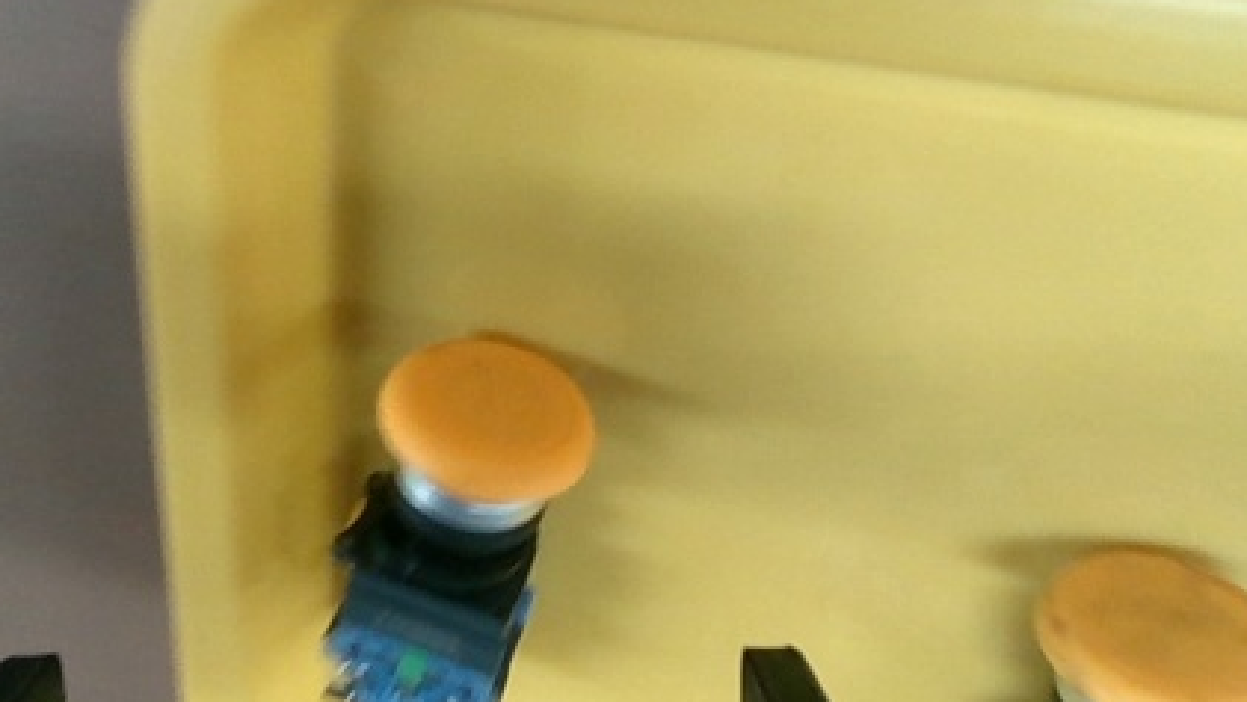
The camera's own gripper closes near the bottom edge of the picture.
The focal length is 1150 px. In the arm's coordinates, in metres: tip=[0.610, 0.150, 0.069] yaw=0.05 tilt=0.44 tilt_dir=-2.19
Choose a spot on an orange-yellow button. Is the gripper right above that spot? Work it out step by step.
Orange-yellow button: at (478, 413)
Going straight down, the gripper lands at: (489, 481)
Error right in the image ≈ -0.005 m
Error up in the image ≈ 0.006 m
Image right, in the arm's axes = (cos(yaw), sin(yaw)) = (cos(0.05), sin(0.05)) = (0.999, 0.050)
Image up, in the arm's axes = (-sin(yaw), cos(yaw)) = (-0.050, 0.999)
Move = error right * image right + error up * image up = -0.005 * (0.999, 0.050) + 0.006 * (-0.050, 0.999) = (-0.005, 0.006) m
Goal = tip + move = (0.610, 0.150) + (-0.005, 0.006) = (0.605, 0.156) m
Length of the move = sqrt((-0.005)^2 + 0.006^2) = 0.008 m
Lined up (within 0.02 m)? 0.008 < 0.02, so yes
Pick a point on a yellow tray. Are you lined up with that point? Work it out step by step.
Yellow tray: at (943, 271)
Going straight down, the gripper lands at: (489, 481)
Error right in the image ≈ 0.073 m
Error up in the image ≈ 0.036 m
Image right, in the arm's axes = (cos(yaw), sin(yaw)) = (cos(0.05), sin(0.05)) = (0.999, 0.050)
Image up, in the arm's axes = (-sin(yaw), cos(yaw)) = (-0.050, 0.999)
Move = error right * image right + error up * image up = 0.073 * (0.999, 0.050) + 0.036 * (-0.050, 0.999) = (0.071, 0.040) m
Goal = tip + move = (0.610, 0.150) + (0.071, 0.040) = (0.681, 0.190) m
Length of the move = sqrt(0.071^2 + 0.040^2) = 0.081 m
Lined up (within 0.02 m)? 0.081 >= 0.02, so no
